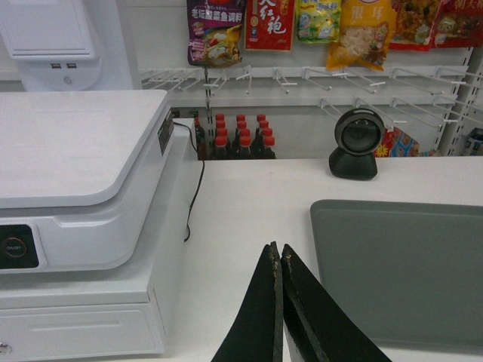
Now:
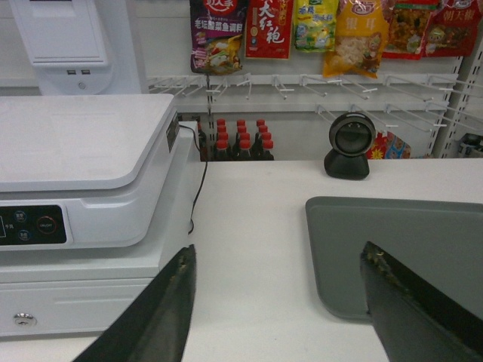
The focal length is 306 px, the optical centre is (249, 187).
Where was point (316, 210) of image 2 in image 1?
[322, 214]
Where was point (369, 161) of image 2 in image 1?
[377, 159]
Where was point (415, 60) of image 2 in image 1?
[423, 51]
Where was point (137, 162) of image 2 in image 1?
[121, 172]
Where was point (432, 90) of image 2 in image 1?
[441, 83]
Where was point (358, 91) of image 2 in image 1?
[363, 85]
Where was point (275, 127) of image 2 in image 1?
[277, 122]
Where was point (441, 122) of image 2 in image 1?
[448, 116]
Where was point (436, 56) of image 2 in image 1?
[446, 47]
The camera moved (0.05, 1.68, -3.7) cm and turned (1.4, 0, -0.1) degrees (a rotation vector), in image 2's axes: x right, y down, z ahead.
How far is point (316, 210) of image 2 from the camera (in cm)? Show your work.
In image 1: (322, 214)
Lens distortion: small
Without the rotation = (322, 214) rotated by (-1.4, 0, 0.1) degrees = (322, 222)
Shift in y = 222 - 210 = 12 px
Pixels from centre = 222 - 187 = 35 px
Depth = (focal length * move down - pixels from centre * move ahead) / shift = (306 * 1.68 - 35 * (-3.7)) / 12 = (514.08 - (-129.5)) / 12 = 643.58 / 12 = 53.6 cm
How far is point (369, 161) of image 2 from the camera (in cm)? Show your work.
In image 1: (377, 159)
Lens distortion: small
Without the rotation = (377, 159) rotated by (-1.4, 0, 0.1) degrees = (377, 167)
Shift in x = 377 - 369 = 8 px, too small to triangulate
Depth: about 71.6 cm
